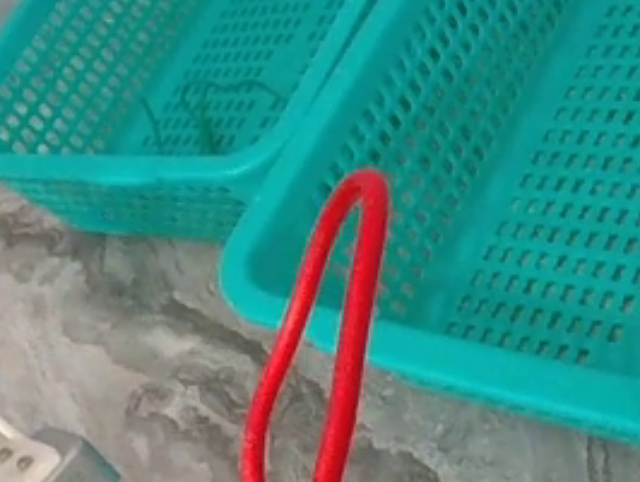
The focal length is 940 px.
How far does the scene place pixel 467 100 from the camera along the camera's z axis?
46.9 cm

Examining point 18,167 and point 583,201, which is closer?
point 583,201

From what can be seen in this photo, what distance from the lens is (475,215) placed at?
0.47 meters

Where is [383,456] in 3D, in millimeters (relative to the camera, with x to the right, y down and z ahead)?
(28, 95, 410)

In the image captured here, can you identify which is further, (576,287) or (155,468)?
(155,468)

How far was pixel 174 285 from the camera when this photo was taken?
1.761ft

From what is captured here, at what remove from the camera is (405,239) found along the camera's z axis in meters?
0.44

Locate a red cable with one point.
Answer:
(313, 372)

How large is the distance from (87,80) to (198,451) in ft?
0.93

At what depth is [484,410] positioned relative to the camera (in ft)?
1.33

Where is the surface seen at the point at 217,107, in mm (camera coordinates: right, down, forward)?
(-67, -86, 625)

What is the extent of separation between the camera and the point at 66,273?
58.4 cm

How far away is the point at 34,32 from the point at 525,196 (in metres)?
0.32

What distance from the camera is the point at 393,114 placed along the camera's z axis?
432 mm

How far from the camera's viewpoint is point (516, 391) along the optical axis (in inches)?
11.16

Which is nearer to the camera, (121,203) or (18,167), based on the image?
(18,167)

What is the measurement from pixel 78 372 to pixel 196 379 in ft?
0.27

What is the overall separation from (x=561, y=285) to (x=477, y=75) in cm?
11.5
